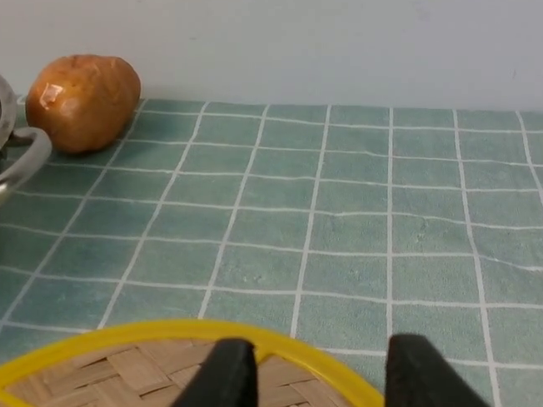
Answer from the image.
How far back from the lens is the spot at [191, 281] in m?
Approx. 0.392 meters
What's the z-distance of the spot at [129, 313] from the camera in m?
Approx. 0.371 meters
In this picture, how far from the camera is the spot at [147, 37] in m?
Approx. 0.559 meters
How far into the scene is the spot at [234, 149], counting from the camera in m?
Approx. 0.510 meters
